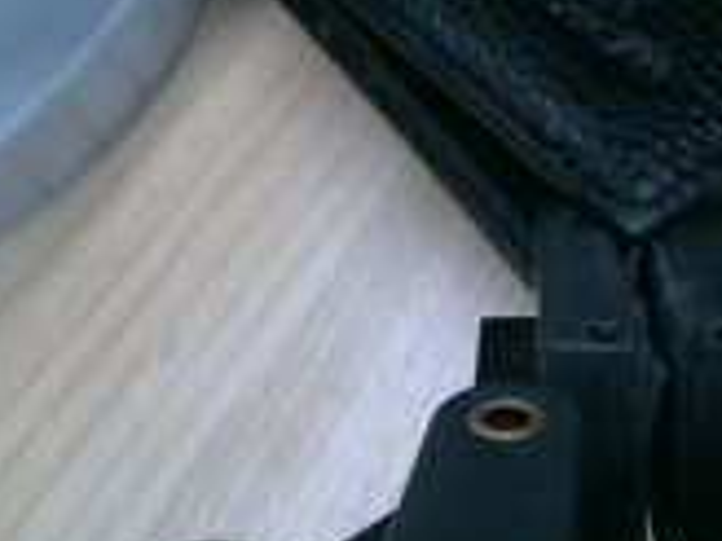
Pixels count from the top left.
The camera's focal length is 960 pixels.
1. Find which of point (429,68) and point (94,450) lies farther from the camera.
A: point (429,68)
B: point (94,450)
B
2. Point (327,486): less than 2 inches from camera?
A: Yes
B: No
B
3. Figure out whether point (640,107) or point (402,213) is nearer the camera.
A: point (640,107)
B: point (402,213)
A
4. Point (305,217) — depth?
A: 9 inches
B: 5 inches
B
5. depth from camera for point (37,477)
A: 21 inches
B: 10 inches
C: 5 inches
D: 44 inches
C
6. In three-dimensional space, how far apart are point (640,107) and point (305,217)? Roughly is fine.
2 inches.
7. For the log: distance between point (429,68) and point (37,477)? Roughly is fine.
3 inches.
